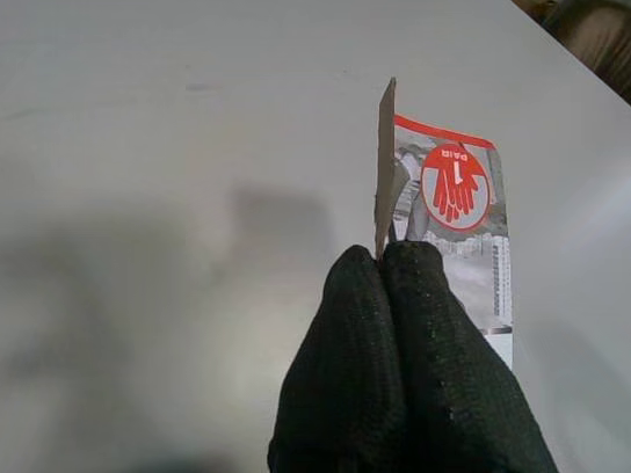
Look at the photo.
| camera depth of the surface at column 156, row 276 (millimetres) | 212 |
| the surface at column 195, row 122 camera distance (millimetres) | 284 |
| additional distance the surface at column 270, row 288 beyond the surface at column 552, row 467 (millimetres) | 174 |
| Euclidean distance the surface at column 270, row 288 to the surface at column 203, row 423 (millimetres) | 72 |
